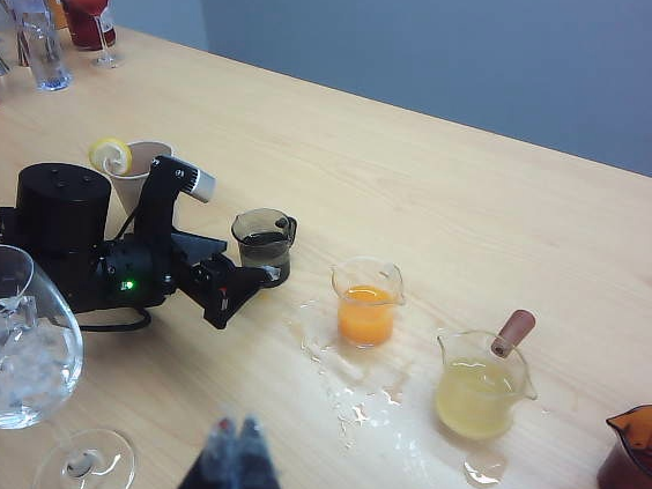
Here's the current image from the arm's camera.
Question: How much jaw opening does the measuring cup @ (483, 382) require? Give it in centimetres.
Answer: 7.7 cm

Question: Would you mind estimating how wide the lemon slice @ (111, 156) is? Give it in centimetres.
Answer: 4.4 cm

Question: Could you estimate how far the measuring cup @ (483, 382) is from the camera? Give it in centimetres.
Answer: 41.9 cm

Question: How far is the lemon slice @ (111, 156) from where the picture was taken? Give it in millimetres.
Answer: 573 mm

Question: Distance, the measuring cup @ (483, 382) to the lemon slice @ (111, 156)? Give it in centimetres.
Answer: 42.9 cm

